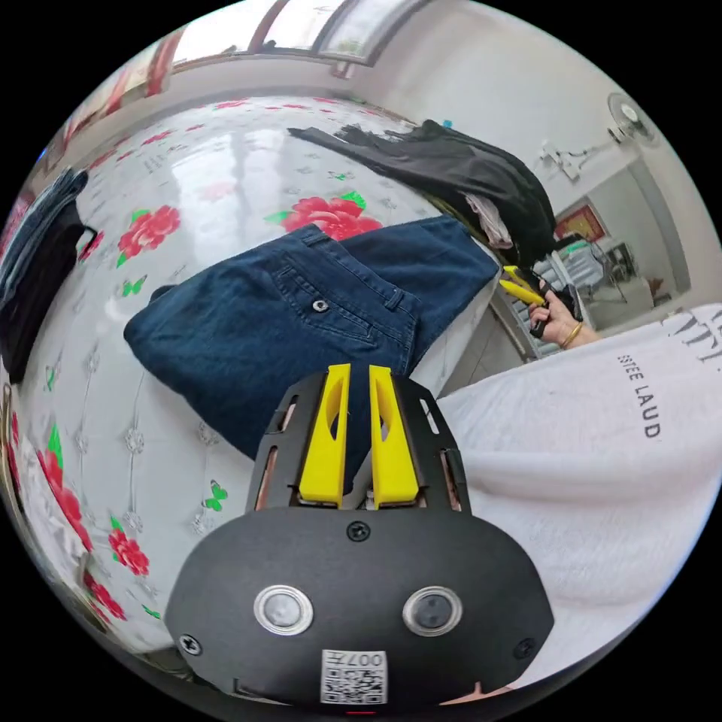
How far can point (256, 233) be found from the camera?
0.312 meters

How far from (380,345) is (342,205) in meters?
0.378

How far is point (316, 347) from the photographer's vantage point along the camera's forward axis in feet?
0.854

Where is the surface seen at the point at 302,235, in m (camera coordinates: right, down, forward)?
(-0.111, -0.231, 0.320)

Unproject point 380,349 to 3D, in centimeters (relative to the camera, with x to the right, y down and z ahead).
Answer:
(1.9, -2.4, 29.3)

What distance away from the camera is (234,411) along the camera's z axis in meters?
0.198

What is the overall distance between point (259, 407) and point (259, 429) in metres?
0.025

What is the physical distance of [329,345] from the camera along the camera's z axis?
268 millimetres

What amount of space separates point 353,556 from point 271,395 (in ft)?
0.676

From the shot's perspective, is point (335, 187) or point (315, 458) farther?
point (335, 187)

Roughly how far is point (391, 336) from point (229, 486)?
30.3cm

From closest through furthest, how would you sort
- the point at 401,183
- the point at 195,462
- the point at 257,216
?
1. the point at 195,462
2. the point at 257,216
3. the point at 401,183

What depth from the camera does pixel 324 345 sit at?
26.5cm

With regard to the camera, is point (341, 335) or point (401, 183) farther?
point (401, 183)

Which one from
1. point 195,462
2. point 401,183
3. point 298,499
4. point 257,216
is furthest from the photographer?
point 401,183

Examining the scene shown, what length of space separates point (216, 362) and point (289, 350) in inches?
3.40

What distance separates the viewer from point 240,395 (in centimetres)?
20.2

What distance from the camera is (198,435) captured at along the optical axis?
0.210 metres

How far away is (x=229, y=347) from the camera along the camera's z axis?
8.34 inches

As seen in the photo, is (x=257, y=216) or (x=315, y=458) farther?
(x=257, y=216)

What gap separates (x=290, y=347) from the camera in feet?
0.805

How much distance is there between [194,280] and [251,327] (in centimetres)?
12.3

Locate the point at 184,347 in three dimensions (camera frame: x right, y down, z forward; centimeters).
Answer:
(-20.4, -2.1, 18.5)
